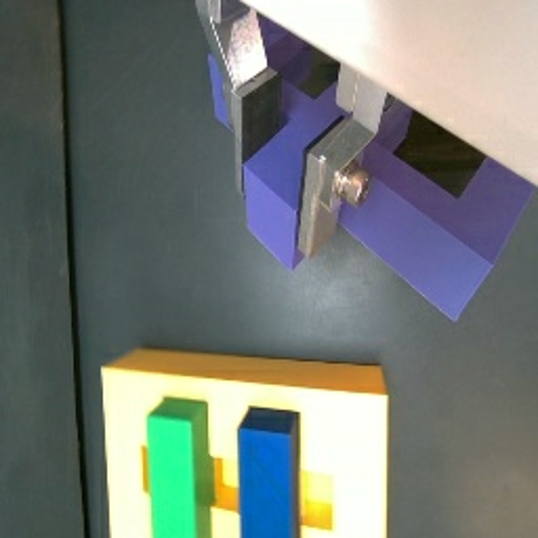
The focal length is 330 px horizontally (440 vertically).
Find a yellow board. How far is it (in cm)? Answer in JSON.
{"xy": [343, 408], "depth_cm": 22.9}
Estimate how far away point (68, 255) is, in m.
0.337
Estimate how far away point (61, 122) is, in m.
0.327
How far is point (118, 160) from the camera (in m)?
0.323
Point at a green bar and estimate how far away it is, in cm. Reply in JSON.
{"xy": [181, 490], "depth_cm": 23.7}
